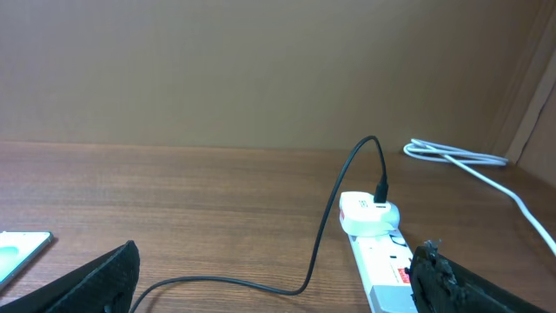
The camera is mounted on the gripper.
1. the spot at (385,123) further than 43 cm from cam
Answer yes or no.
yes
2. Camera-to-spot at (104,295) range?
7.6 cm
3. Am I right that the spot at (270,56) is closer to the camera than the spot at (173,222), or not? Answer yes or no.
no
